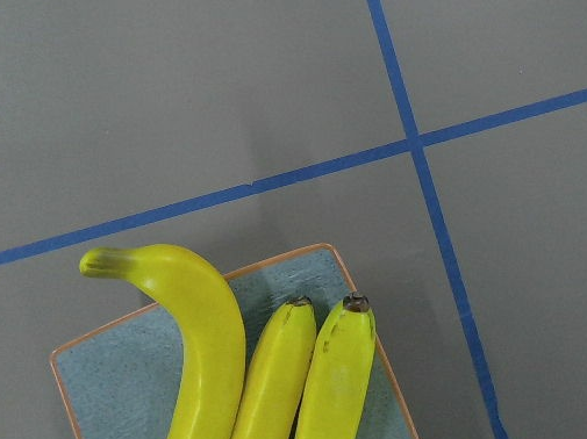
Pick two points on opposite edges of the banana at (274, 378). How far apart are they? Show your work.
Physical size ≈ 3.8 cm
Endpoints: (248, 371), (304, 386)
Size in the image = √((304 − 248)² + (386 − 371)²) = 58 px
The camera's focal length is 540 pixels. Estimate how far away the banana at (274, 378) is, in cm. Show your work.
Depth = focal length × physical size / size in the image = 540 × 3.8 / 58 = 35.4 cm
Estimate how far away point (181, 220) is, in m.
0.430
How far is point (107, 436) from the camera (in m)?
0.365
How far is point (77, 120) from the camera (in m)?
0.441
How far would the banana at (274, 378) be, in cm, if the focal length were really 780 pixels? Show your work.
Depth = focal length × physical size / size in the image = 780 × 3.8 / 58 = 51.1 cm
